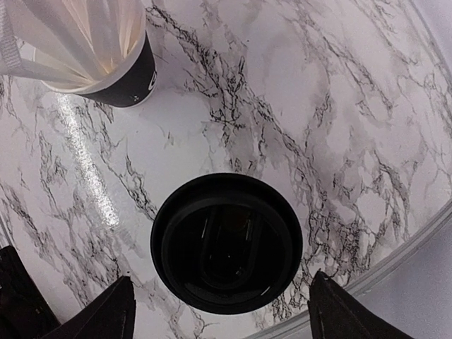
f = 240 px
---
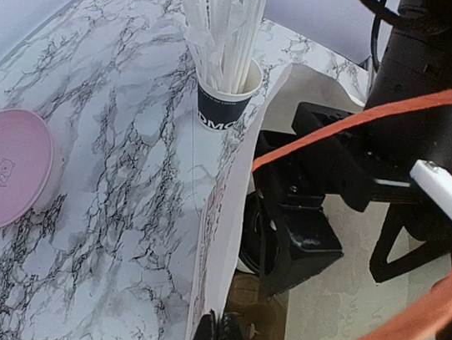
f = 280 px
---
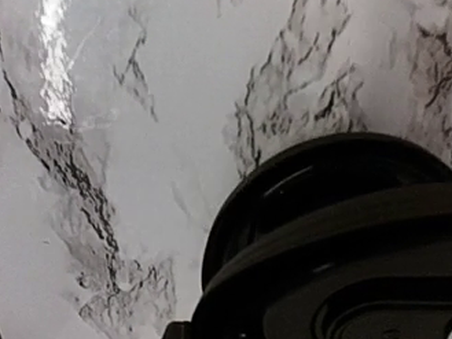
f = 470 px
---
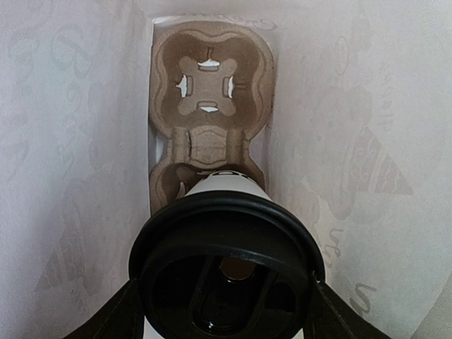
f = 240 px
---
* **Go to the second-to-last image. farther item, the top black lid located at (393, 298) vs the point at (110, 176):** point at (110, 176)
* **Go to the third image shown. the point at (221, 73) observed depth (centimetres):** 13.8
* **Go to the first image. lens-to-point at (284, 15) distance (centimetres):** 24.5
